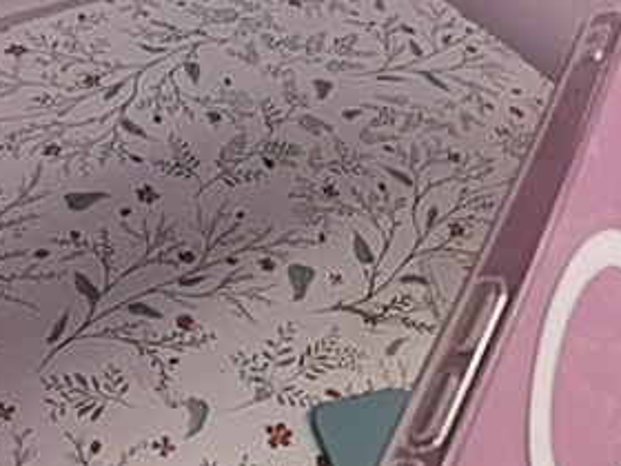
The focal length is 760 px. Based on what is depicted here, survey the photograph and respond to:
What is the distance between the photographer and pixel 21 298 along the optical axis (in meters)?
0.45

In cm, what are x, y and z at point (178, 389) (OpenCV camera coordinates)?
(-7.8, 9.2, 43.7)

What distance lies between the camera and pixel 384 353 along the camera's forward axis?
0.49m

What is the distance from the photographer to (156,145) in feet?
1.86

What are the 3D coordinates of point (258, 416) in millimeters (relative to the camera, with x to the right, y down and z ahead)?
(-32, 108, 440)

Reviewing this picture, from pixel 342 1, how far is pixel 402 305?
406 millimetres

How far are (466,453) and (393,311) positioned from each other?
0.43 m

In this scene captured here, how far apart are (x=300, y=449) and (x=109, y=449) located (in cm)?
11.0

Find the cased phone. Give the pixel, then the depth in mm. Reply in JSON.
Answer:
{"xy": [577, 347], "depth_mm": 120}

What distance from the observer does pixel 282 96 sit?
652 millimetres

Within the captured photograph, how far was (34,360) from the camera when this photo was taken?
42.1 centimetres

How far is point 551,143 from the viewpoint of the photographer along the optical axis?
12.5 centimetres

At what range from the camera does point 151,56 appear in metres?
0.64

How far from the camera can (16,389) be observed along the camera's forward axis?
40.6 centimetres

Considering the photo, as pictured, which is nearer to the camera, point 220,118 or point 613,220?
point 613,220

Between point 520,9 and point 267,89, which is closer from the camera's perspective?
point 267,89

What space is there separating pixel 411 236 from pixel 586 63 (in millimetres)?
444

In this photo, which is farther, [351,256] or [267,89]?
[267,89]
